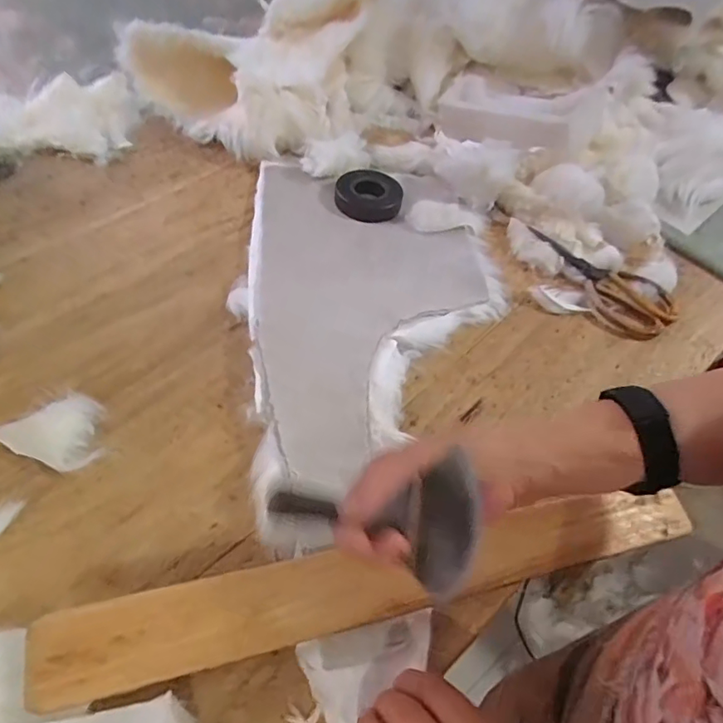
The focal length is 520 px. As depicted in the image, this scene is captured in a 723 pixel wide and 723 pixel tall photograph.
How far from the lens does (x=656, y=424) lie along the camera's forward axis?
1.062 ft

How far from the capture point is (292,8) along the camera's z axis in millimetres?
830

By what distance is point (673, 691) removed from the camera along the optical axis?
256 mm

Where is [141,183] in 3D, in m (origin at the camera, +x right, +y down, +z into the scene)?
(-0.296, -0.241, 0.708)

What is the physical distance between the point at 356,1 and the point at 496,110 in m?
0.303

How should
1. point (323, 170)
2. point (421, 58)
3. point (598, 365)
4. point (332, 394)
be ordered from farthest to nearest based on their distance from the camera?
point (421, 58)
point (323, 170)
point (598, 365)
point (332, 394)

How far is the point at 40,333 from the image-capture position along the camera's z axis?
52.2 cm

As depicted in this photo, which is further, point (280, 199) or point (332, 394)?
point (280, 199)

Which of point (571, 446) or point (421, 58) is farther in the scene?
point (421, 58)

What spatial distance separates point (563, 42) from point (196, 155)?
2.094 feet

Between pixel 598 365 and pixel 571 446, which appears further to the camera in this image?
pixel 598 365

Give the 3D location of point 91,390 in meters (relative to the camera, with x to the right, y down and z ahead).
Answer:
(-0.247, 0.027, 0.484)

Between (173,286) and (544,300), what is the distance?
424mm

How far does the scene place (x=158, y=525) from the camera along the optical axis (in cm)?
41.5

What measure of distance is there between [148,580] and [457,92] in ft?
2.693

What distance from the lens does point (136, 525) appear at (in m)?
0.413

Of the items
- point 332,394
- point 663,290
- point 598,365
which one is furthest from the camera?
point 663,290

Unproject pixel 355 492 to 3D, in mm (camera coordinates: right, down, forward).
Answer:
(-3, 82, 330)

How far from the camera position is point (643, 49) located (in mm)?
828

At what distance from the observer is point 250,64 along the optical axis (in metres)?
0.774

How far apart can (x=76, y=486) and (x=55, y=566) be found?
6.2 centimetres

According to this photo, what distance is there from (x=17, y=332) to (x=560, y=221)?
64.1 centimetres

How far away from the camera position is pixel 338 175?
0.737 meters
